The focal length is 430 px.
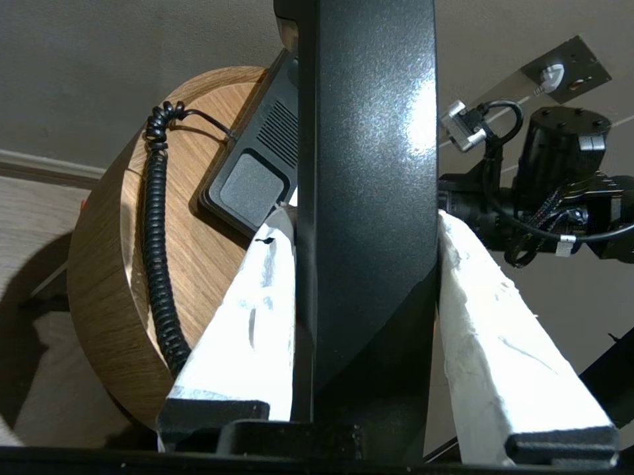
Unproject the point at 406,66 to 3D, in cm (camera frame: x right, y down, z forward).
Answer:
(2.1, -4.0, 10.1)

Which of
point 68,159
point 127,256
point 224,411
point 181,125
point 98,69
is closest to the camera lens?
point 224,411

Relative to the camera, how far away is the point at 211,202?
365 millimetres

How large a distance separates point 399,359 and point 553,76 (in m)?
0.750

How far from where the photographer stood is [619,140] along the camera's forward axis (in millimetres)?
843

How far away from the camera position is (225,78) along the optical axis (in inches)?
17.57

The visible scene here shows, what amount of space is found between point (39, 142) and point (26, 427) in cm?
49.4

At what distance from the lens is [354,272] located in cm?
9.7

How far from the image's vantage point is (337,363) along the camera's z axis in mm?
96

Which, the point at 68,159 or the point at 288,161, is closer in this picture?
the point at 288,161

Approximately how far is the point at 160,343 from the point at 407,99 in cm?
27.6

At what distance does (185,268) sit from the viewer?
0.355 m

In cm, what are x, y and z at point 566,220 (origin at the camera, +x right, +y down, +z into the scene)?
(21.5, -1.5, 36.2)

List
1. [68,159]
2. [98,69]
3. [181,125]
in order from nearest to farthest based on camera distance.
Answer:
[181,125]
[98,69]
[68,159]

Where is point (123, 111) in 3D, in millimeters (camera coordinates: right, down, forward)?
(-301, -199, 679)

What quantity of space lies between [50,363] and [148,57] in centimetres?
58.4

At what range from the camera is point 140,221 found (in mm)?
339

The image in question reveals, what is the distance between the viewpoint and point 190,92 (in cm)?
41.1

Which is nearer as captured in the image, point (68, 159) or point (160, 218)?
point (160, 218)

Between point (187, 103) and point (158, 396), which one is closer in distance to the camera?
point (158, 396)

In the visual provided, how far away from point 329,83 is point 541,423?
0.078 m

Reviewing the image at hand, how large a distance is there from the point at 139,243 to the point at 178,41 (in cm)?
34.1

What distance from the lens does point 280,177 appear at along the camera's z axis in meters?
0.406
